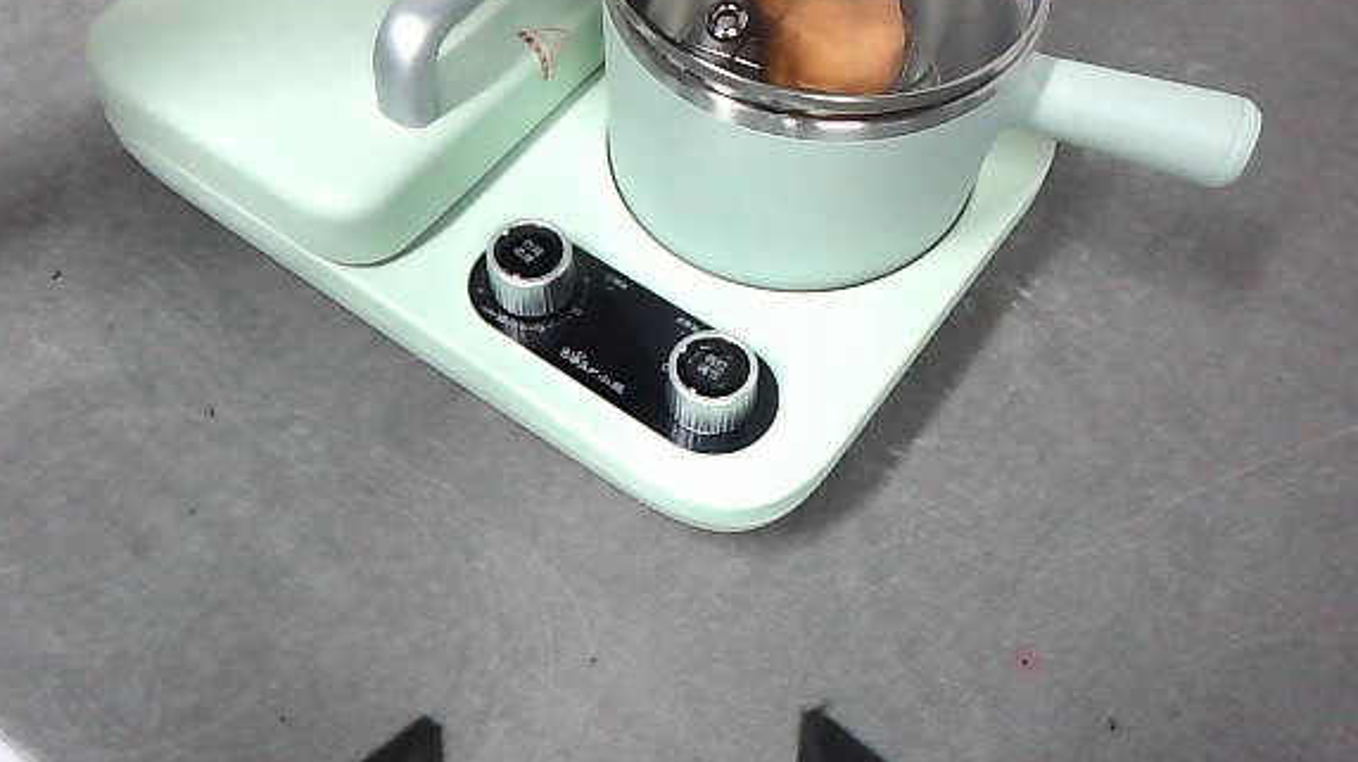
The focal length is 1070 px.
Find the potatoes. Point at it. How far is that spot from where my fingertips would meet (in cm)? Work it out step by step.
Where the fingertips would meet: at (625, 751), depth ≈ 12.3 cm
Potatoes: at (825, 20), depth ≈ 36.9 cm
Forward = object depth − fingertip depth = 36.9 − 12.3 = 24.6 cm
Right of the fingertips ≈ 7.0 cm
Down from the fingertips ≈ -19.3 cm
Straight-line distance = √(forward² + right² + down²) = √(24.6² + 7.0² + (-19.3)²) = 32.0 cm
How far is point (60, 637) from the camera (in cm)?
41.5
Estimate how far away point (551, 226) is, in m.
0.41
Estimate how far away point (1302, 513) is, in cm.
43.8
